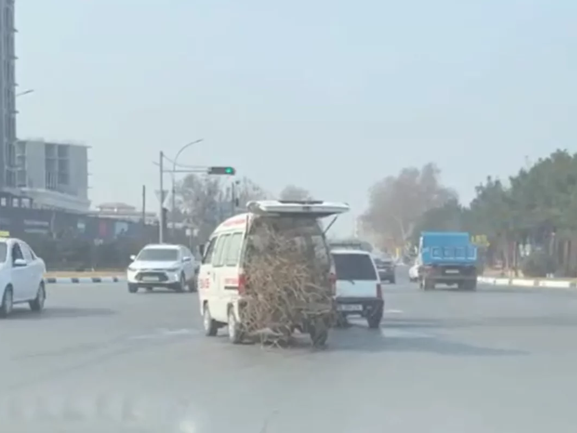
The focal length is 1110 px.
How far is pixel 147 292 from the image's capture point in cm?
4158

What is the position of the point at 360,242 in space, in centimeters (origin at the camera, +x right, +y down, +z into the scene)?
(331, 118, 5128)

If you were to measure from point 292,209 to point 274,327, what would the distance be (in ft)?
6.37

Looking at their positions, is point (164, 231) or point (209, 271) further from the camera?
point (164, 231)

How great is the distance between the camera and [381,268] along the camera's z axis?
58.4 metres

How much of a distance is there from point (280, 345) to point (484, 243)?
59471mm

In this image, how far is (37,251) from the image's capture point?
71884mm

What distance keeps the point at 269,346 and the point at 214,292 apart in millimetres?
1686

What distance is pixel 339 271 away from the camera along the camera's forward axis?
23175mm

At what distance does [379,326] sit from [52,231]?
5711cm

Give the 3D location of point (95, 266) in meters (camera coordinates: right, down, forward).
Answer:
(-12.95, 3.33, 74.56)

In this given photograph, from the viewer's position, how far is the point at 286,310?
1794cm

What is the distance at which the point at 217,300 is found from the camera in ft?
63.6

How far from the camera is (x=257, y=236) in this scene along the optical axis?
1824 centimetres

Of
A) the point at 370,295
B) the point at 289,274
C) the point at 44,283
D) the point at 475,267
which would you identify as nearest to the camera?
the point at 289,274

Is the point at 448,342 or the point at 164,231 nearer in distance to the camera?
the point at 448,342

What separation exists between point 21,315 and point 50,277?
32163 mm

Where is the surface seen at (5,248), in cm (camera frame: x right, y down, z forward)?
(-642, 72, 2509)

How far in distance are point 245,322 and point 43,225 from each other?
205 feet

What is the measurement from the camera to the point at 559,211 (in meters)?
63.8

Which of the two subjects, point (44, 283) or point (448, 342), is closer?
point (448, 342)

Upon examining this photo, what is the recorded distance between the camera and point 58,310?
28.6 m

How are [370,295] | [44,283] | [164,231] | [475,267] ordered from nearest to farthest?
1. [370,295]
2. [44,283]
3. [475,267]
4. [164,231]
